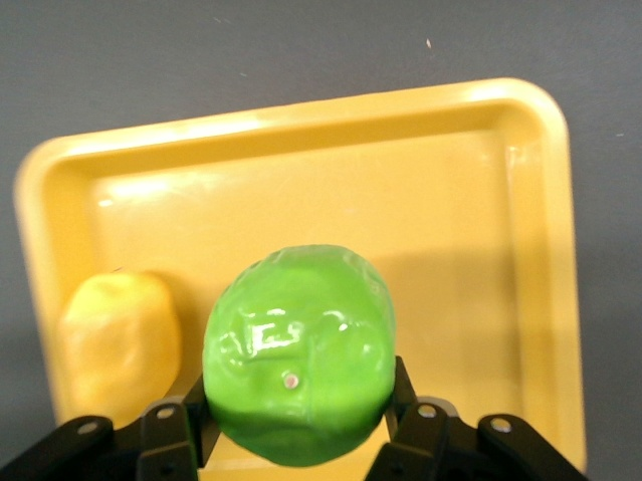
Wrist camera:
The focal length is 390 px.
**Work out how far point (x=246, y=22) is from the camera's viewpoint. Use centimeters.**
25.0 cm

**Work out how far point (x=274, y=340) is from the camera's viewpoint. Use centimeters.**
10.9 cm

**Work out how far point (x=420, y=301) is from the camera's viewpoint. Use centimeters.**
25.8 cm

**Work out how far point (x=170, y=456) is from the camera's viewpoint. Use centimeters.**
9.0 cm

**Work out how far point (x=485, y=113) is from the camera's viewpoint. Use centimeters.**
23.3 cm

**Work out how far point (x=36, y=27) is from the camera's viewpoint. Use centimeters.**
25.8 cm

